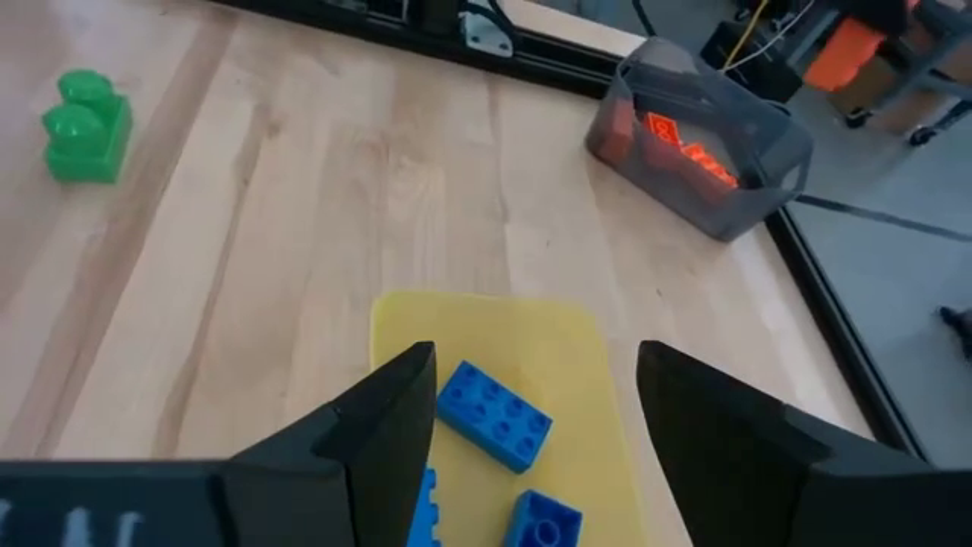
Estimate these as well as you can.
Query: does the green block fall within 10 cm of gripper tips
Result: No.
